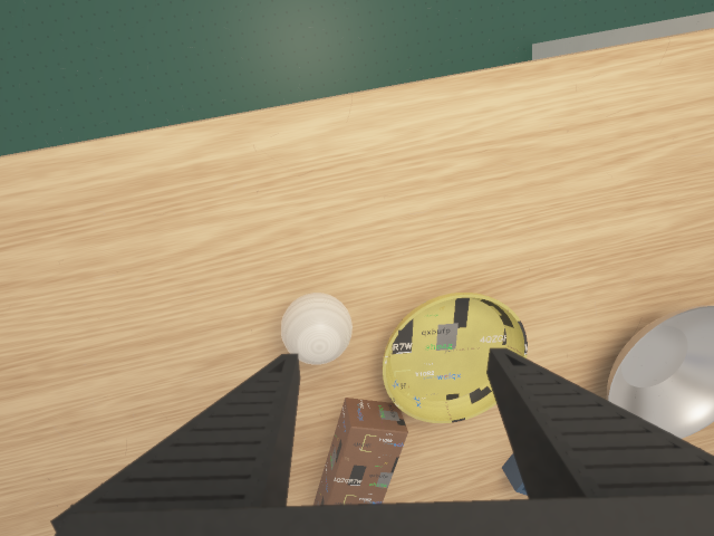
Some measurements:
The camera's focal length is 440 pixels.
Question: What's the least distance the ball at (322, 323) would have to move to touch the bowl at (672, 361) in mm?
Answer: 186 mm.

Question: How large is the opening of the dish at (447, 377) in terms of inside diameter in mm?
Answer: 97 mm.

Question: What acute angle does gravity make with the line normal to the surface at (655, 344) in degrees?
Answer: 0°.

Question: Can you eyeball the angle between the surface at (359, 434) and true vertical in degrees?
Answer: 89°.

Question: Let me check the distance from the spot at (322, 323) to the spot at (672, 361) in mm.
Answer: 286 mm.

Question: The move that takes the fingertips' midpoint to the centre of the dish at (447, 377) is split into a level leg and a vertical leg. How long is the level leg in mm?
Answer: 126 mm.

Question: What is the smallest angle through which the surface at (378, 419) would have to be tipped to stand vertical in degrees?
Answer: 0°.

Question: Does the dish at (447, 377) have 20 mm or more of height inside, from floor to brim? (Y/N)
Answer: N.

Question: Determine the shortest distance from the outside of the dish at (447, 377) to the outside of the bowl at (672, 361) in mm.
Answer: 61 mm.

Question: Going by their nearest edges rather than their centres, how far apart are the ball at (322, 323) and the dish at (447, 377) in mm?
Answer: 28 mm.

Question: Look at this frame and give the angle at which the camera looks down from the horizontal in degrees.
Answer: 66°.

